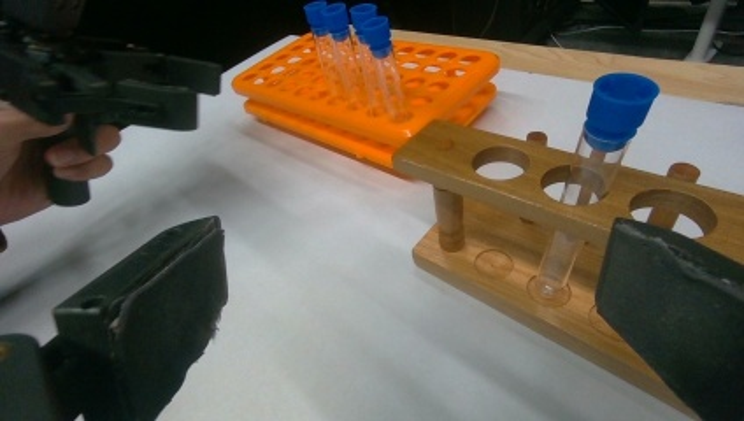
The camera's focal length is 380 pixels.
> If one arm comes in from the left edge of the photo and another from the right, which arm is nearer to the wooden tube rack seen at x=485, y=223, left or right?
Right
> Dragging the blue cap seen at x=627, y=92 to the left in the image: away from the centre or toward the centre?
Toward the centre
